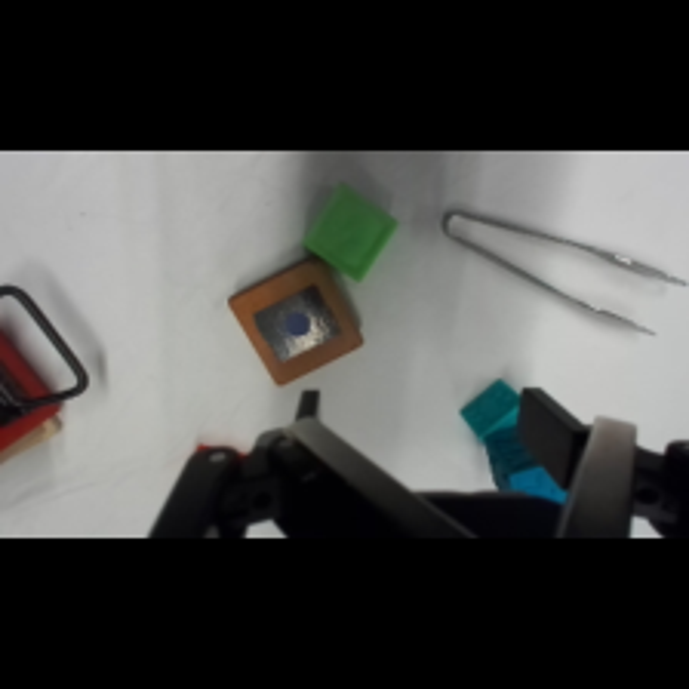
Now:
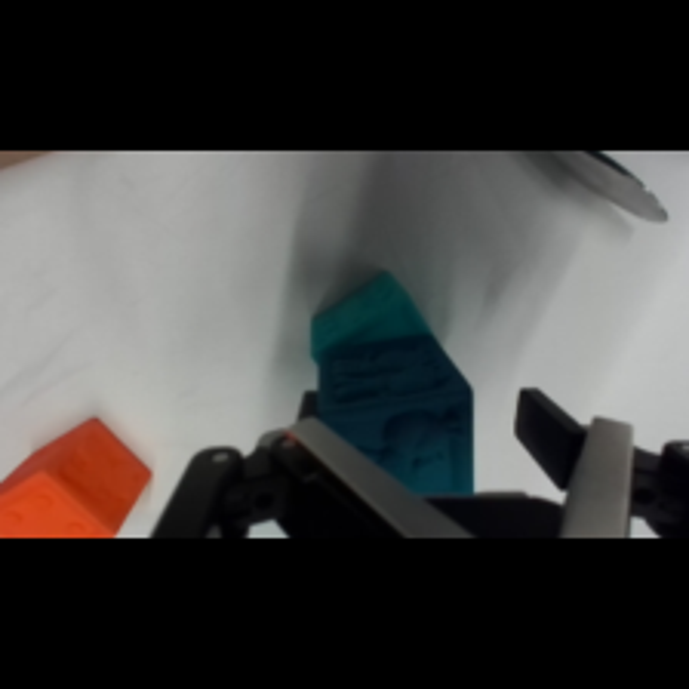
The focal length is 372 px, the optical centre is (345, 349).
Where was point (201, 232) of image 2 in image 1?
[398, 376]
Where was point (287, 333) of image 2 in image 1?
[444, 420]
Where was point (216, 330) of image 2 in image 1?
[406, 425]
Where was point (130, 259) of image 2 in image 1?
[361, 396]
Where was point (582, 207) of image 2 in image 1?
[601, 328]
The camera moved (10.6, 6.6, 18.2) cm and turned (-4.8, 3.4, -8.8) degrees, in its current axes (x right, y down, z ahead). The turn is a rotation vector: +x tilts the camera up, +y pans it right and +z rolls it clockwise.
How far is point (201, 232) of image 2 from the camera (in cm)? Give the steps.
Same point in image 1: (398, 376)
Lens distortion: small
With the camera's turn undone = (398, 376) rotated by (4.8, -3.4, 8.8) degrees = (373, 351)
Disparity in x = 373 - 201 = 172 px
Pixels from centre = 373 - 345 = 28 px
Depth = (focal length * move right - pixels from centre * move ahead) / disparity = (372 * 10.6 - 28 * 18.2) / 172 = (3943.2 - 509.6) / 172 = 3433.6 / 172 = 20.0 cm
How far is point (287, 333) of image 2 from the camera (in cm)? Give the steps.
Same point in image 1: (444, 420)
Lens distortion: small
With the camera's turn undone = (444, 420) rotated by (4.8, -3.4, 8.8) degrees = (410, 400)
Disparity in x = 410 - 287 = 123 px
Pixels from centre = 410 - 345 = 65 px
Depth = (focal length * move right - pixels from centre * move ahead) / disparity = (372 * 10.6 - 65 * 18.2) / 123 = (3943.2 - 1183) / 123 = 2760.2 / 123 = 22.4 cm
